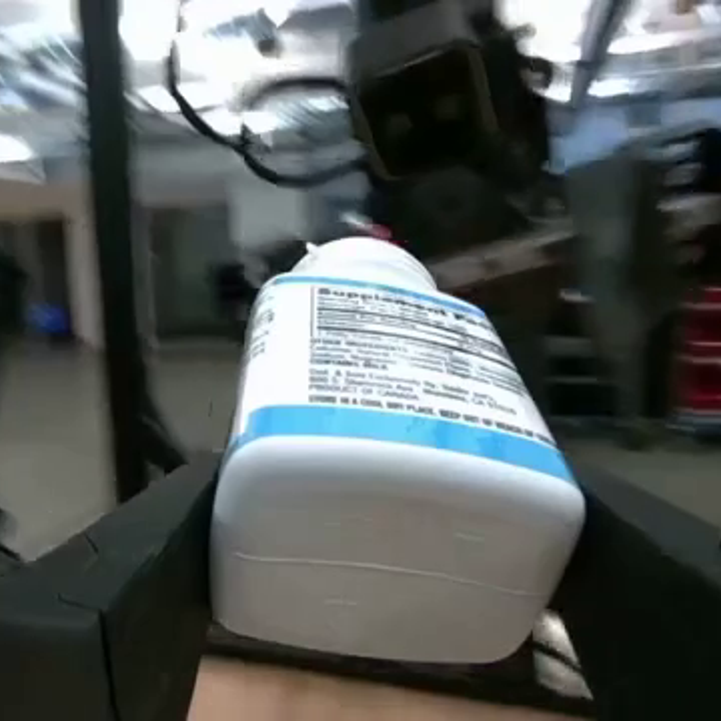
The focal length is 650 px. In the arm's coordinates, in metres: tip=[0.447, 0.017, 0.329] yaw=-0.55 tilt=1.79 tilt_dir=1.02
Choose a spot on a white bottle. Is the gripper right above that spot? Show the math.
White bottle: at (399, 501)
Spot straight below the gripper: (373, 473)
Offset right in the image ≈ 0.001 m
Offset up in the image ≈ -0.026 m
Image right, in the arm's axes = (cos(yaw), sin(yaw)) = (cos(-0.55), sin(-0.55)) = (0.853, -0.523)
Image up, in the arm's axes = (-sin(yaw), cos(yaw)) = (0.523, 0.853)
Move = offset right × image right + offset up × image up = 0.001 × (0.853, -0.523) + (-0.026) × (0.523, 0.853) = (-0.013, -0.023) m
Target = tip + move = (0.447, 0.017) + (-0.013, -0.023) = (0.434, -0.006) m
Length of the move = √((-0.013)² + (-0.023)²) = 0.026 m
Lined up (within 0.02 m)? 0.026 ≥ 0.02, so no
